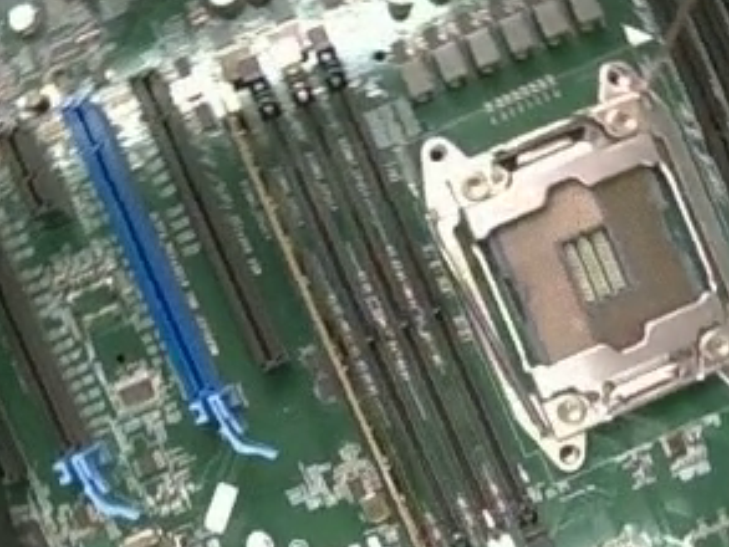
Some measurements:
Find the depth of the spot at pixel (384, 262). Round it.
28 centimeters

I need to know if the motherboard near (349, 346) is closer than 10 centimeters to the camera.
no

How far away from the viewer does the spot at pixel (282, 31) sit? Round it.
29 centimeters

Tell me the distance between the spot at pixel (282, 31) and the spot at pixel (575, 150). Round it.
9 centimeters

